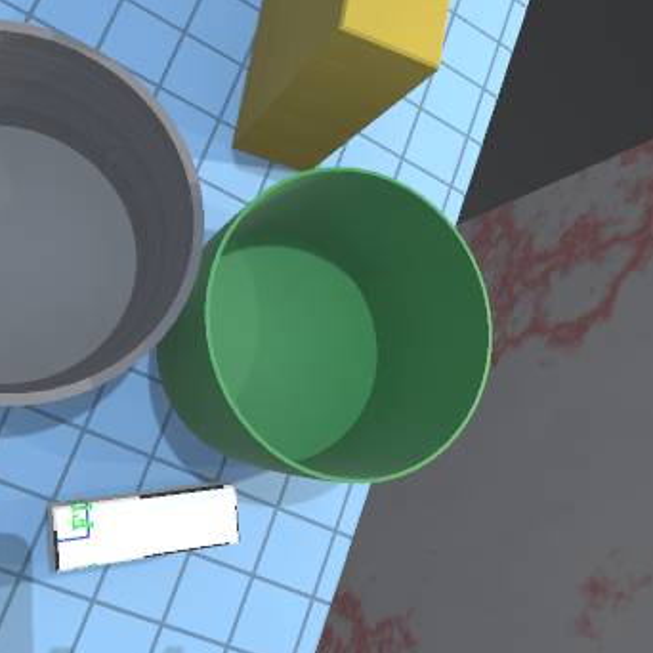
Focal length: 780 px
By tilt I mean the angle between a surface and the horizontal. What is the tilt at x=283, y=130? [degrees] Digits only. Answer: 90
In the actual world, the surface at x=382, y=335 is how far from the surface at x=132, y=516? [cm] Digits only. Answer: 10.4
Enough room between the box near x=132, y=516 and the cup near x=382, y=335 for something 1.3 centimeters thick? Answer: No.
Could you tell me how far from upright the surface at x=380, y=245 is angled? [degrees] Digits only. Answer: 2
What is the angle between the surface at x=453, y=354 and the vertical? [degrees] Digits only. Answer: 1
